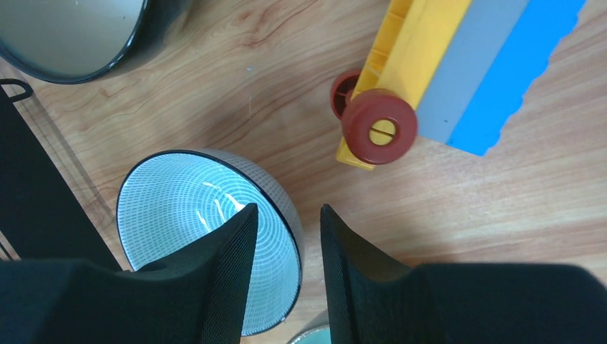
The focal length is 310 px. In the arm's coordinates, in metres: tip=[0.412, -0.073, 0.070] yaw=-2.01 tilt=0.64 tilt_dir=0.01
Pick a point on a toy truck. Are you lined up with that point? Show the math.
Toy truck: pixel (436, 72)
Spot straight below the gripper: (288, 210)
Error right in the picture ~ 0.059 m
Error up in the picture ~ 0.064 m
Picture right, in the arm's axes = (cos(yaw), sin(yaw)) = (cos(-2.01), sin(-2.01)) = (-0.425, -0.905)
Picture up, in the arm's axes = (-sin(yaw), cos(yaw)) = (0.905, -0.425)
Move = error right * picture right + error up * picture up = 0.059 * (-0.425, -0.905) + 0.064 * (0.905, -0.425) = (0.033, -0.081) m
New position = tip + move = (0.412, -0.073) + (0.033, -0.081) = (0.445, -0.154) m
Distance to move = sqrt(0.033**2 + (-0.081)**2) = 0.087 m
Lined up (within 0.02 m)? 0.087 >= 0.02, so no
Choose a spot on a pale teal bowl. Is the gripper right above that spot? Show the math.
Pale teal bowl: pixel (172, 208)
Spot straight below the gripper: (288, 210)
Error right in the picture ~ -0.083 m
Error up in the picture ~ -0.017 m
Picture right, in the arm's axes = (cos(yaw), sin(yaw)) = (cos(-2.01), sin(-2.01)) = (-0.425, -0.905)
Picture up, in the arm's axes = (-sin(yaw), cos(yaw)) = (0.905, -0.425)
Move = error right * picture right + error up * picture up = -0.083 * (-0.425, -0.905) + (-0.017) * (0.905, -0.425) = (0.020, 0.082) m
New position = tip + move = (0.412, -0.073) + (0.020, 0.082) = (0.432, 0.009) m
Distance to move = sqrt(0.020**2 + 0.082**2) = 0.084 m
Lined up (within 0.02 m)? 0.084 >= 0.02, so no
